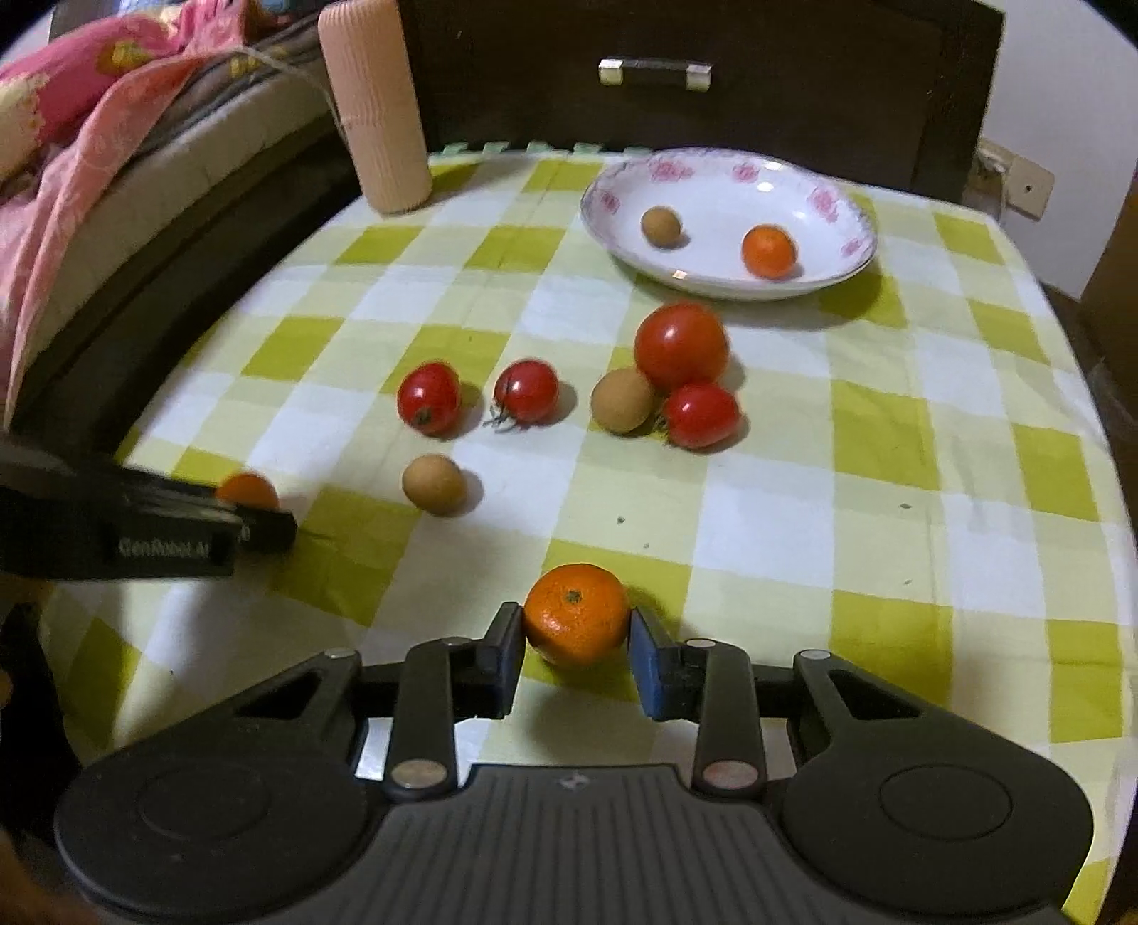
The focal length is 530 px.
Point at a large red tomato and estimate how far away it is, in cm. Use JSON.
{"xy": [681, 341], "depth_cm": 22.0}
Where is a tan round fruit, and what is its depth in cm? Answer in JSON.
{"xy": [432, 479], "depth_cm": 21.0}
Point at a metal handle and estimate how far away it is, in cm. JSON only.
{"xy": [658, 72], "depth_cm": 32.3}
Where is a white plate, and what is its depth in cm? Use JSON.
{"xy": [720, 194], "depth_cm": 33.1}
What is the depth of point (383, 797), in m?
0.054
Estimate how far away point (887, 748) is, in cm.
5.7
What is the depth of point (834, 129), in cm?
32.0
